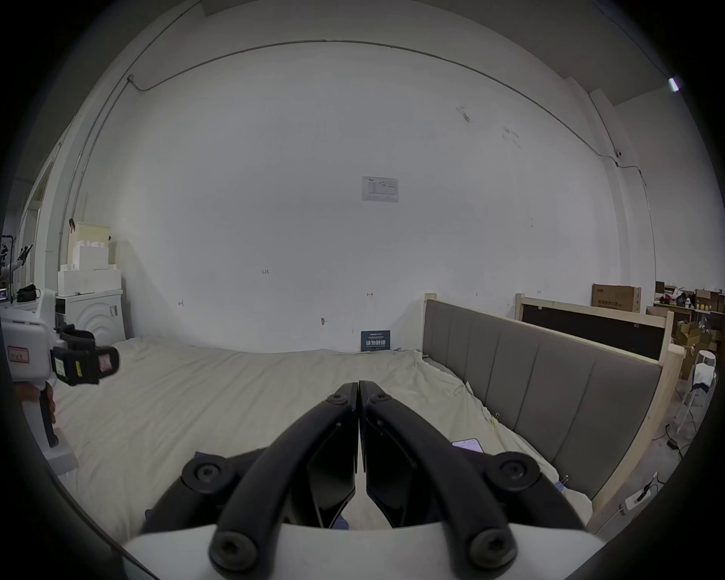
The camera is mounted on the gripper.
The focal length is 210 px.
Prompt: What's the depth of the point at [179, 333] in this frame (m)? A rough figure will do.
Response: 1.08

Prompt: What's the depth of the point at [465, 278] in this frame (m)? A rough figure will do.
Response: 1.31

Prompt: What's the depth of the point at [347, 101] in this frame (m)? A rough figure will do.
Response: 1.13

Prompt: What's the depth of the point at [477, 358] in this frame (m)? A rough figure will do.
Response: 0.64

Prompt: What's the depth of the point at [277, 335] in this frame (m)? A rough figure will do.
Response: 1.18

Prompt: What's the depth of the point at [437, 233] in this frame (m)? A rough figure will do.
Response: 1.27

